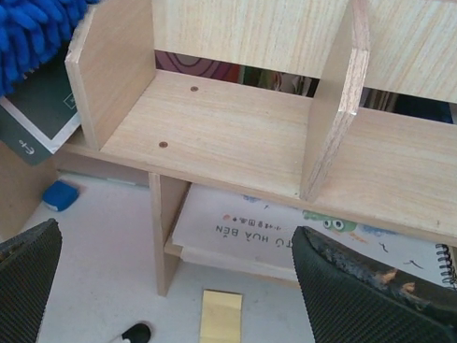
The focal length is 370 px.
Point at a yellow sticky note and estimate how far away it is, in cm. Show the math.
Position in the image: (221, 307)
Endpoints: (201, 321), (241, 323)
Size in the image = √((241 − 201)² + (323 − 321)²) = 40 px
True size ≈ 5.0 cm
Distance = focal length × true size / size in the image = 370 × 5.0 / 40 = 46.2 cm
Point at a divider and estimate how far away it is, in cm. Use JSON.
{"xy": [335, 102], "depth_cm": 24.5}
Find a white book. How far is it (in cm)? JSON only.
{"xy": [221, 223], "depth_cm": 41.5}
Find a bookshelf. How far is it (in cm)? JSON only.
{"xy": [400, 174], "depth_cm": 31.2}
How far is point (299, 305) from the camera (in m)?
0.497
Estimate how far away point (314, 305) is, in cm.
12.7
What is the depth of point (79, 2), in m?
0.262
